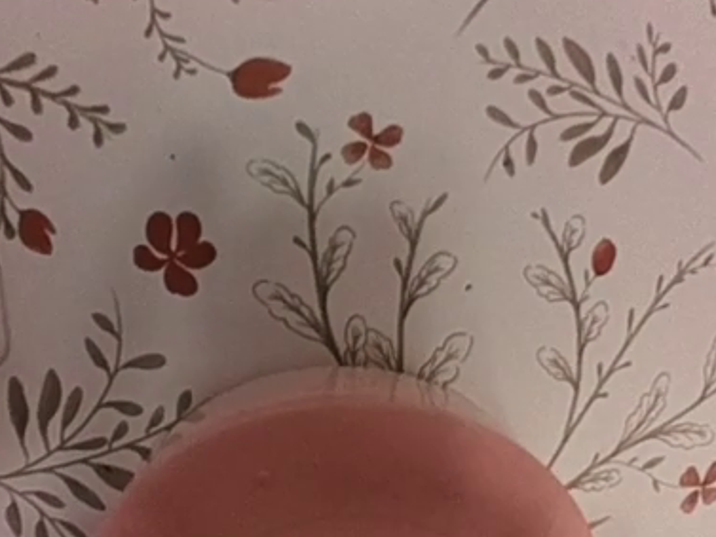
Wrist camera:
From this vantage point, how far off is the point at (73, 243)? Report lengths in centimeters. Tell me briefly. -> That's 12.6cm.
Please tell me the depth of the point at (574, 217) as seen from the camera. Report lengths in centimeters. Tell me briefly. -> Estimated at 13.3cm.
Say the depth of the point at (418, 348). Report lengths in centimeters. Tell me briefly. -> Somewhere near 13.3cm.
Estimate depth: the point at (314, 67). Report lengths in centimeters. Tell me briefly. -> Roughly 12.8cm.
Using depth, how far is the point at (348, 205) from the point at (418, 348)? Report lengths in centimeters. Tell me briefly. -> roughly 3.3cm
